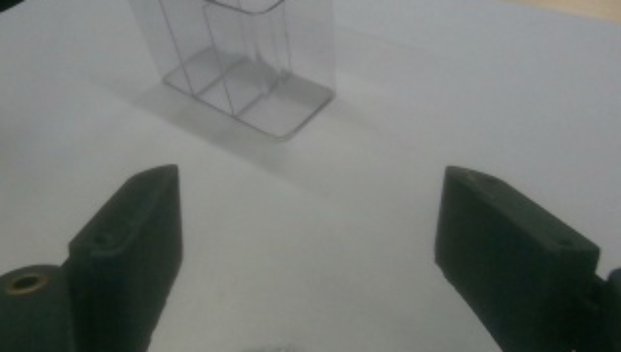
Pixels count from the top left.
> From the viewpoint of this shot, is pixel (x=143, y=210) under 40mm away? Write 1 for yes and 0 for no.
0
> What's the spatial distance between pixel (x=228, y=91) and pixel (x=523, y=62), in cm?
19.7cm
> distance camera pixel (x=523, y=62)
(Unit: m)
0.299m
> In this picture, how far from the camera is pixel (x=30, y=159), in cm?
27.4cm
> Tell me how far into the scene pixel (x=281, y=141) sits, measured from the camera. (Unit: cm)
26.7cm
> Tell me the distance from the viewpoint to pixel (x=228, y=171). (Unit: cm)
25.4cm
